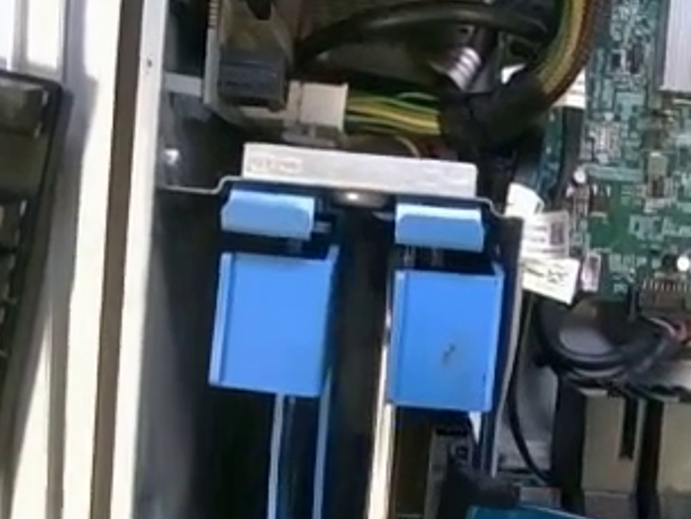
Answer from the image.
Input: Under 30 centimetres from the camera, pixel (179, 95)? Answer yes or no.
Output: Yes.
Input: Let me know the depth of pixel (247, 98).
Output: About 19 centimetres.
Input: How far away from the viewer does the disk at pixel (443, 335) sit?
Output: About 17 centimetres.
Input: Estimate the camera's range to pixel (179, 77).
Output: About 18 centimetres.
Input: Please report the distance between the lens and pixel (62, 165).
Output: About 33 centimetres.
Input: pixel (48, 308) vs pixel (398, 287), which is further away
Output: Pixel (48, 308).
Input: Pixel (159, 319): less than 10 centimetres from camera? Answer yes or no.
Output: No.
